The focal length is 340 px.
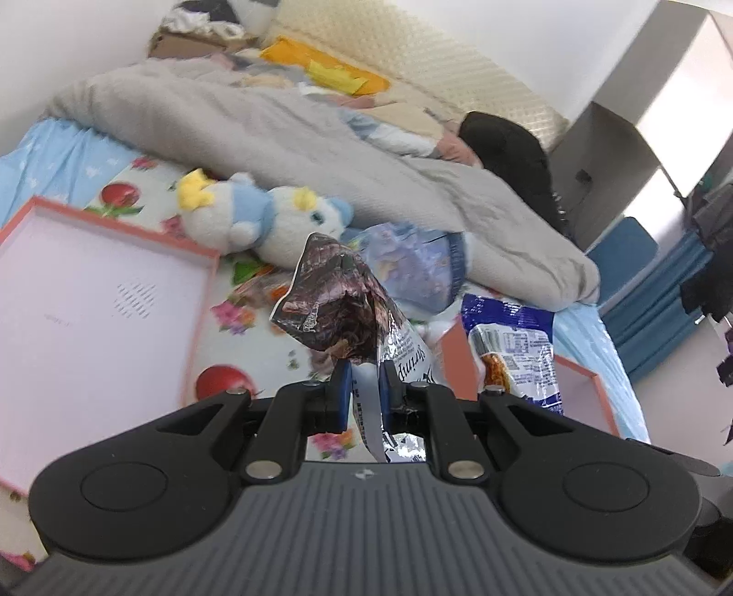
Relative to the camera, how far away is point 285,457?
0.062 meters

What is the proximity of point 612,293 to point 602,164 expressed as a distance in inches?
35.65

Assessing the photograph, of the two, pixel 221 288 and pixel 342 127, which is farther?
pixel 342 127

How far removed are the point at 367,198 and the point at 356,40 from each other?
4.642 feet

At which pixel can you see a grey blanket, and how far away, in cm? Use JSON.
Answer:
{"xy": [284, 133], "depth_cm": 61.2}

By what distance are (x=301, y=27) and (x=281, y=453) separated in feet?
6.396

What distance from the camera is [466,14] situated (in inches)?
54.33

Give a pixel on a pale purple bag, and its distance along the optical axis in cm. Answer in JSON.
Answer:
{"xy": [413, 265], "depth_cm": 51.7}

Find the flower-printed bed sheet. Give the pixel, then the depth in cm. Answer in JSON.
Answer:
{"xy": [237, 357], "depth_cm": 36.0}

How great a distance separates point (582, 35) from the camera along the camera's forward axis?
1.322m

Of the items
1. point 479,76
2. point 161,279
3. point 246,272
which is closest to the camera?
point 161,279

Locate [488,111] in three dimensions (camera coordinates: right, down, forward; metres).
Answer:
(0.698, -1.008, 1.685)

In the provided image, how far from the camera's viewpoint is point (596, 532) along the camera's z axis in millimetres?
36

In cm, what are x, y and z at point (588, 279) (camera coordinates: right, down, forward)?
(68.1, -2.4, 89.0)

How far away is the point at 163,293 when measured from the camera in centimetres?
35.7

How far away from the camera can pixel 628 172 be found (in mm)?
1571

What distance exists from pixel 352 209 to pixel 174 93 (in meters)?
0.420

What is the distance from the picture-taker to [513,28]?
1392mm

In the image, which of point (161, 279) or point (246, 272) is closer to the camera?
point (161, 279)

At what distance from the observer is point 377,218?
59.1cm

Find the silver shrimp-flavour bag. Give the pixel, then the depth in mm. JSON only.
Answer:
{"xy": [339, 302], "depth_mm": 166}
